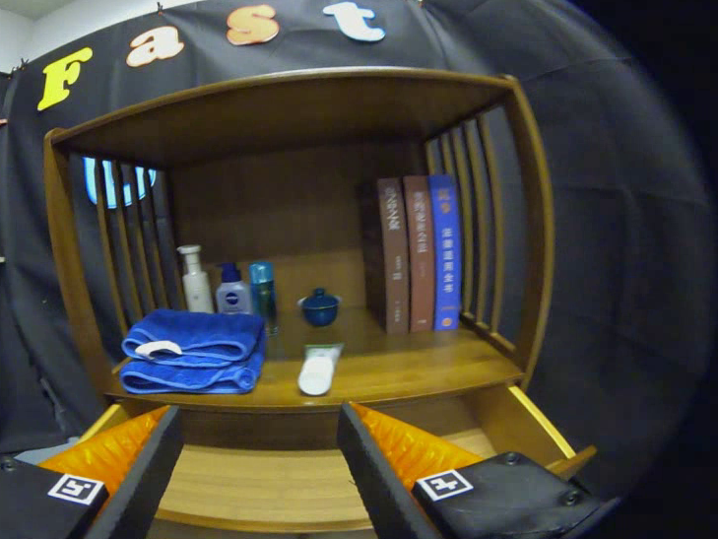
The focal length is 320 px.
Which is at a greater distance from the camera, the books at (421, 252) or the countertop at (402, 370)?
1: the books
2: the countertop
1
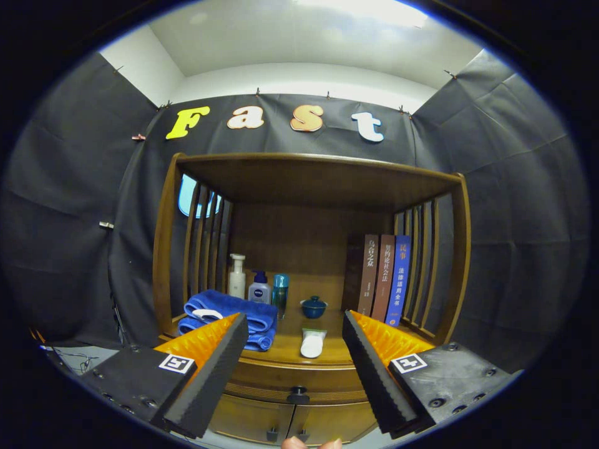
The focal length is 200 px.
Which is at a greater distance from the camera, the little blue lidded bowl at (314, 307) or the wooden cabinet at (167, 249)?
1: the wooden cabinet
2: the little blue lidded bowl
2
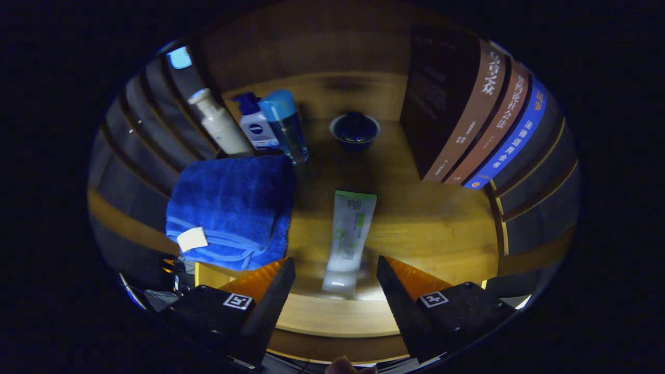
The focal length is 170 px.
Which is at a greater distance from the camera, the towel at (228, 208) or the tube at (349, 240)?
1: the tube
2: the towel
1
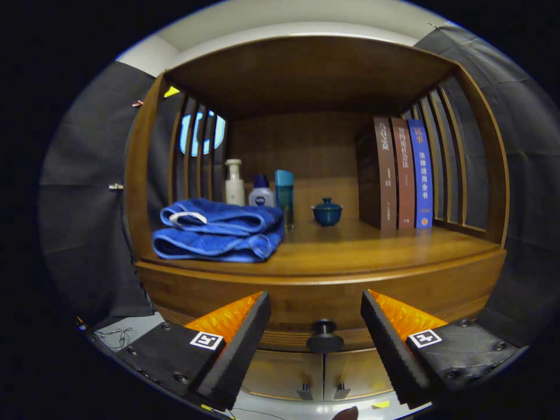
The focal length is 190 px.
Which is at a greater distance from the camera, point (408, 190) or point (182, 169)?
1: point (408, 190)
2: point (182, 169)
2
